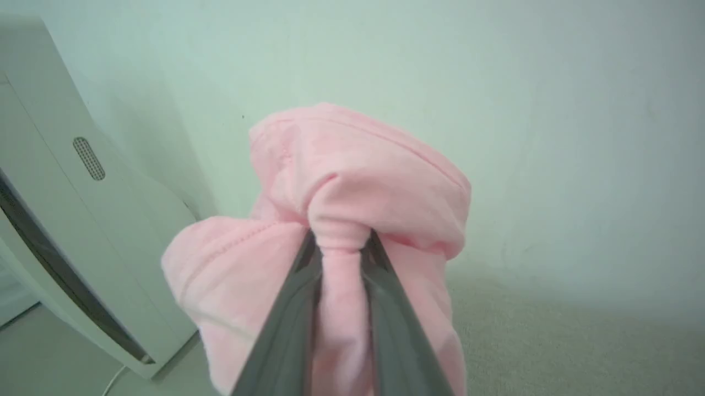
[request] Give me the depth of the pale wall at (495, 82). Give it in cm.
[reply] 34.7
[request] the depth at pixel (435, 38), in cm?
[reply] 35.5
[request] I need to know which of pixel (85, 85) and pixel (249, 61) is farther from the camera.
[reply] pixel (85, 85)
[request] Camera distance of pixel (538, 26), in cm?
[reply] 30.2
[request] Determine whether pixel (477, 253) is positioned farther from the camera than pixel (400, 71).
[reply] Yep.
[request] Camera distance of pixel (515, 289), in cm?
[reply] 46.9
[request] How far from pixel (249, 61) is the pale wall at (495, 82), in cm?
[reply] 41.0
